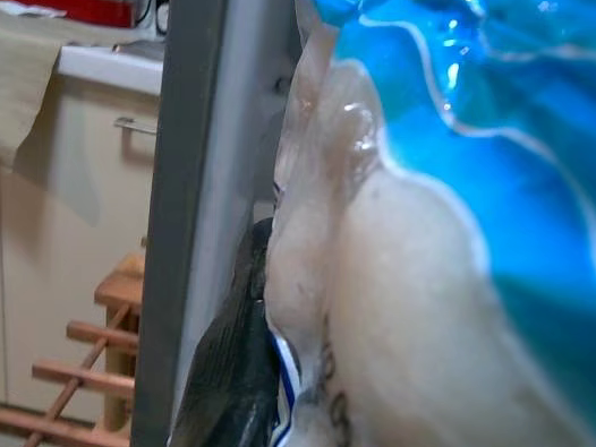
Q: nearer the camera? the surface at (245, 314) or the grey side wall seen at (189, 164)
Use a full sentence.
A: Between the grey side wall seen at (189, 164) and the surface at (245, 314), the nearer to the camera turns out to be the surface at (245, 314).
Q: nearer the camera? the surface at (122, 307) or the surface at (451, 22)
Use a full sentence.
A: Between the surface at (451, 22) and the surface at (122, 307), the nearer to the camera turns out to be the surface at (451, 22).
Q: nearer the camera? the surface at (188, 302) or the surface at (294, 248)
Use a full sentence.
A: Between the surface at (294, 248) and the surface at (188, 302), the nearer to the camera turns out to be the surface at (294, 248).
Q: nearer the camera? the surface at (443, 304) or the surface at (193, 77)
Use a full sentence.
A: Between the surface at (193, 77) and the surface at (443, 304), the nearer to the camera turns out to be the surface at (443, 304).
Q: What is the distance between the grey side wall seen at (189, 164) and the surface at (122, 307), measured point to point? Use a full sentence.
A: The real-world distance between the grey side wall seen at (189, 164) and the surface at (122, 307) is approximately 26.5 cm.
